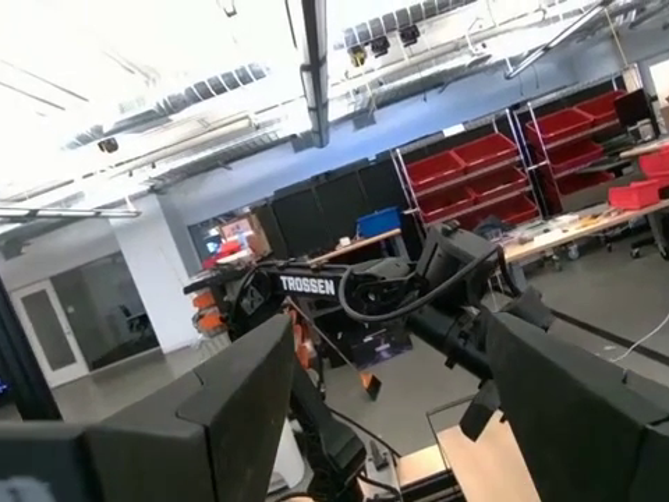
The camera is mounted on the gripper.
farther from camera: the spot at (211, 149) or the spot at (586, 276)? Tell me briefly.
My answer is the spot at (211, 149).
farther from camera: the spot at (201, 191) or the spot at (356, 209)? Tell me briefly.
My answer is the spot at (201, 191).
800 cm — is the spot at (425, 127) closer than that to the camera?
Yes
